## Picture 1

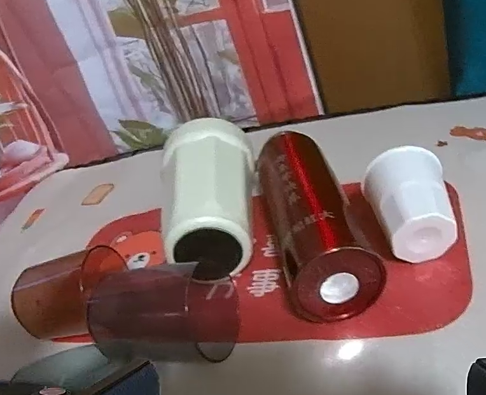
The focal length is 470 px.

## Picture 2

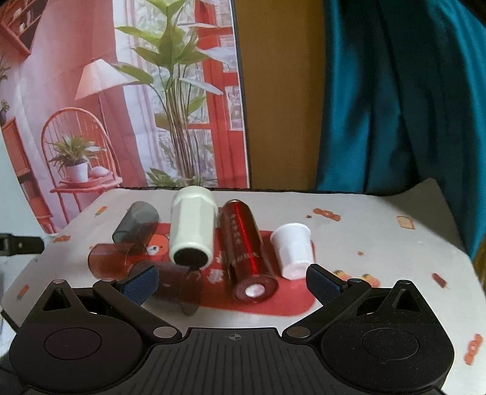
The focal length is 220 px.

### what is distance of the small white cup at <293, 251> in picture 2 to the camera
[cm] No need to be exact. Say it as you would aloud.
Thirty-one centimetres.

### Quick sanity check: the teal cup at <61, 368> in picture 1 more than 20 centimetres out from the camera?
Yes.

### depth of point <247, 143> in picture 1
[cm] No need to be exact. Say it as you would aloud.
Forty-four centimetres.

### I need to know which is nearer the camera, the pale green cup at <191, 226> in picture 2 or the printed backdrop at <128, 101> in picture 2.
The pale green cup.

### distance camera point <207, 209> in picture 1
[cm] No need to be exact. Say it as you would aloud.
Thirty-five centimetres.

